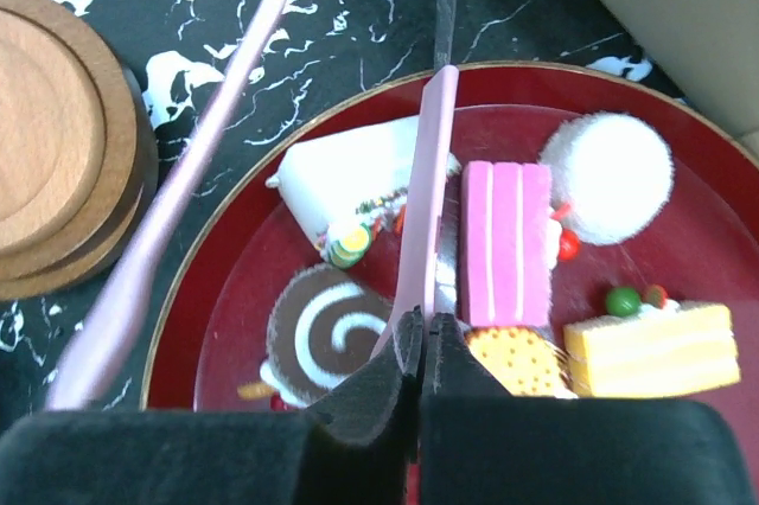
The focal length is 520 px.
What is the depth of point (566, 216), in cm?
21.6
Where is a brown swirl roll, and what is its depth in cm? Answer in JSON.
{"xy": [330, 313], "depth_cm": 18.9}
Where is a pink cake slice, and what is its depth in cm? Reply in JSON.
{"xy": [504, 187], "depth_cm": 20.3}
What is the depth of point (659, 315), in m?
0.211
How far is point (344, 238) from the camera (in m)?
0.184
